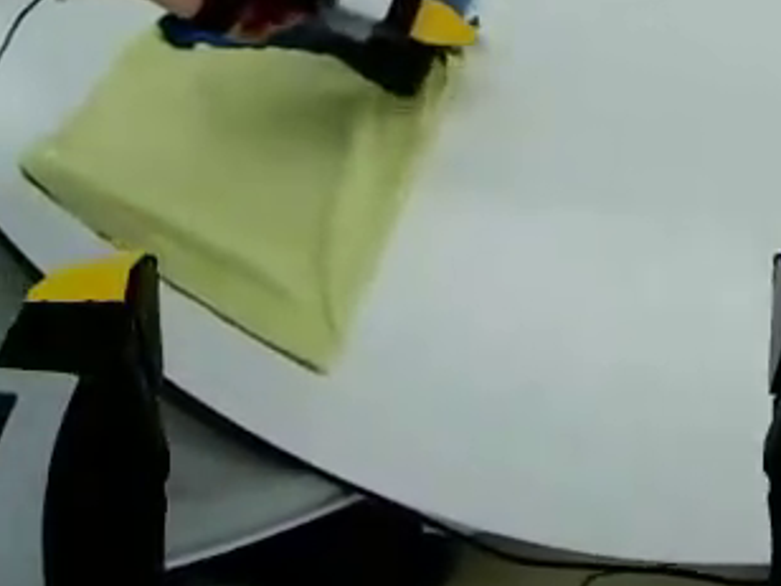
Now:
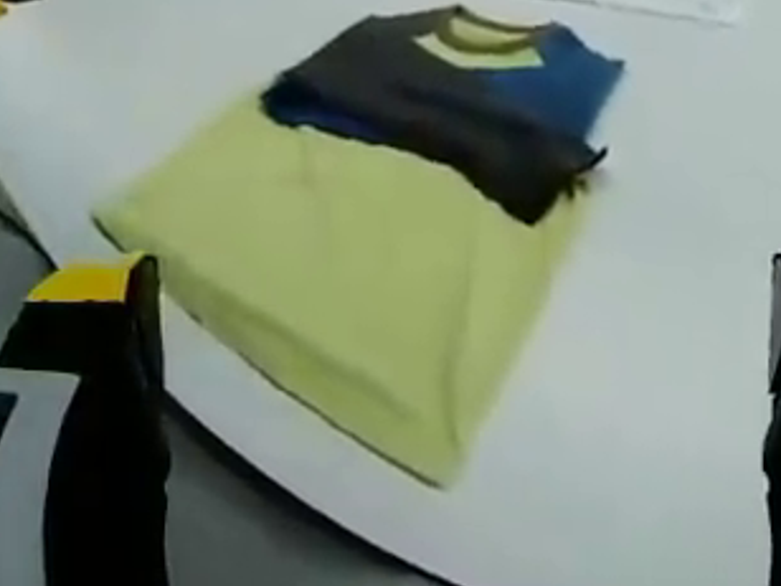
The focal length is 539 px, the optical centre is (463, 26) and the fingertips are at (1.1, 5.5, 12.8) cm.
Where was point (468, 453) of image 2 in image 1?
[346, 333]
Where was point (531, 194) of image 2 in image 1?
[406, 70]
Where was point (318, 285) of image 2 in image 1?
[206, 184]
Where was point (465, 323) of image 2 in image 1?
[340, 201]
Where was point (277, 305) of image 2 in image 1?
[171, 209]
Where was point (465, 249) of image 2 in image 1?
[341, 131]
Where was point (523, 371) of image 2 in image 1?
[402, 244]
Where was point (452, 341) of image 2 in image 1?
[327, 219]
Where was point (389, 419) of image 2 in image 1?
[268, 304]
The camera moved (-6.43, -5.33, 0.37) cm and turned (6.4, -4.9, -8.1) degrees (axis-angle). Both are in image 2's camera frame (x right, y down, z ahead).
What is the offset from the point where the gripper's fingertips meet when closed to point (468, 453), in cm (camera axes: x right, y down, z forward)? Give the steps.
Same point in image 1: (346, 333)
Lens distortion: too large to triangulate
Estimated depth: about 21.5 cm
Right of the camera: about 0.3 cm
Down from the camera: about 22.3 cm
Offset = (right, down, depth) - fingertips = (0.3, 22.3, 21.5) - (1.1, 5.5, 12.8) = (-0.8, 16.8, 8.7) cm
Between the fingers? no
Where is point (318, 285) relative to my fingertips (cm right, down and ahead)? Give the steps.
Same point in image 1: (206, 184)
Lens distortion: too large to triangulate
Estimated depth: about 32.0 cm
Right of the camera: about -9.6 cm
Down from the camera: about 17.3 cm
Offset = (right, down, depth) - fingertips = (-9.6, 17.3, 32.0) - (1.1, 5.5, 12.8) = (-10.7, 11.8, 19.2) cm
Between the fingers? no
